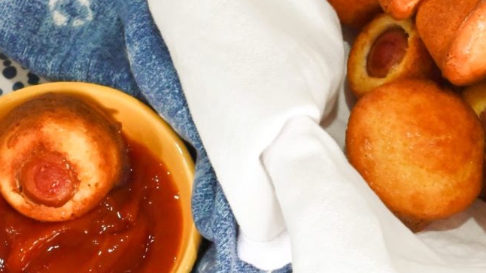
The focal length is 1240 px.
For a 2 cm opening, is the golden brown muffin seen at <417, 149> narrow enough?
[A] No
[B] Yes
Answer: A
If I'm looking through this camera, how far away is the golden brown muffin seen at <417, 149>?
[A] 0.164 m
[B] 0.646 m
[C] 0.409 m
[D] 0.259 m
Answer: C
